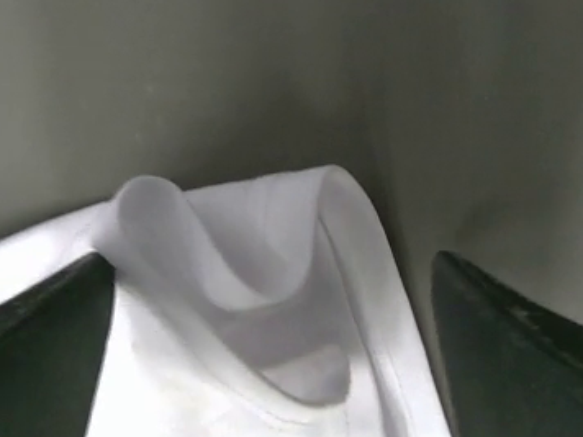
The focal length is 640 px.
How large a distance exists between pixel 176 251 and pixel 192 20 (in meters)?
0.057

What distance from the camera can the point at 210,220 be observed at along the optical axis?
153mm

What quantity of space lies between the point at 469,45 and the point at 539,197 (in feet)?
0.126

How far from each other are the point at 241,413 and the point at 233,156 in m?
0.066

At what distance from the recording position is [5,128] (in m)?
0.185

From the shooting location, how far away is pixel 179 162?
17.2cm

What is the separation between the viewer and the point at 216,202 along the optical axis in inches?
6.13

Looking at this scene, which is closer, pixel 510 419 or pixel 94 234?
pixel 510 419

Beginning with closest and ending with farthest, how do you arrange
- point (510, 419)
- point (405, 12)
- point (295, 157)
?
point (510, 419) < point (405, 12) < point (295, 157)

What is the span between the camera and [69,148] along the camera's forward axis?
0.181 meters

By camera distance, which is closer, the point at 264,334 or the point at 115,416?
the point at 264,334

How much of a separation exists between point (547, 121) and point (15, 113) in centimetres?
14.2

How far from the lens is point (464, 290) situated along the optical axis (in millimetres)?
125

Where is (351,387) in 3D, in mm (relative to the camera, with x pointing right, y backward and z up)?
(15, -162, -42)

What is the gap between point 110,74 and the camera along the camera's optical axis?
0.551 feet

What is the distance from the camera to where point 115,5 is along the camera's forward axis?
16.0cm

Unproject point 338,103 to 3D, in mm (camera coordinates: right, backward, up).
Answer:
(11, -153, 28)

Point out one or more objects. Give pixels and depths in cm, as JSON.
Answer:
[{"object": "curled hem", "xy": [256, 270], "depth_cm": 15.1}]
